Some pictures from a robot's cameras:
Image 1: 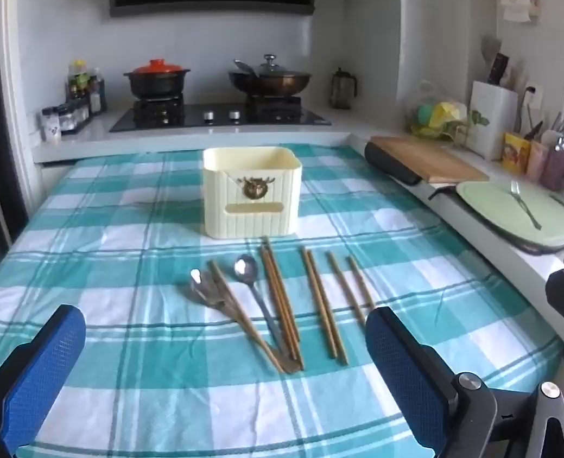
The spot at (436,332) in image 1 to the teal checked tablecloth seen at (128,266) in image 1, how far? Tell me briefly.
About 45.6 cm apart.
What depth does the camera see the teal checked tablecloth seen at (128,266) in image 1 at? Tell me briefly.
About 47.1 cm.
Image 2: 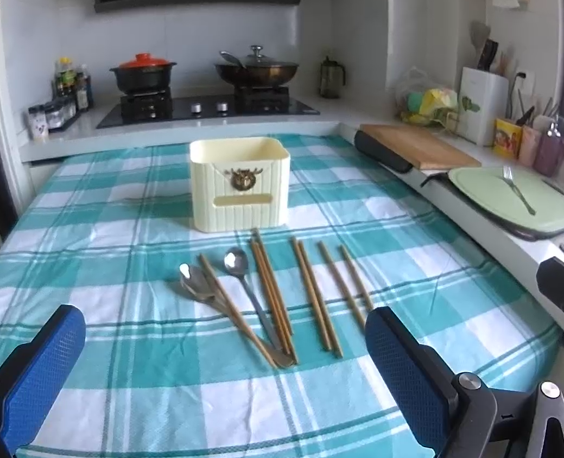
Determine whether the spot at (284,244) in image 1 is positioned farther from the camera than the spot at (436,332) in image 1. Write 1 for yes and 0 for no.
1
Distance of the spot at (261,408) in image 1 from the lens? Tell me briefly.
It's roughly 29.8 cm from the lens.
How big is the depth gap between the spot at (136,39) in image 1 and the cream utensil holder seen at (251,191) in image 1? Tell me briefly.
Roughly 65.6 cm.
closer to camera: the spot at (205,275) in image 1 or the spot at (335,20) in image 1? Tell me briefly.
The spot at (205,275) in image 1 is closest.
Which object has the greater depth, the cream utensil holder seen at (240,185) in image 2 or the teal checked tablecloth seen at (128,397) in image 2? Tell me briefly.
the cream utensil holder
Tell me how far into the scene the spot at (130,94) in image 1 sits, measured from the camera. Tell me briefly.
About 129.4 cm.
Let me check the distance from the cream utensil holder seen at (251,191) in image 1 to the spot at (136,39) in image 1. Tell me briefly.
115.2 cm
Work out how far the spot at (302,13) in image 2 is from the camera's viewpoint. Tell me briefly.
131.9 cm, roughly.
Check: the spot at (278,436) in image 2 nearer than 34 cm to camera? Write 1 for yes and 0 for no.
1
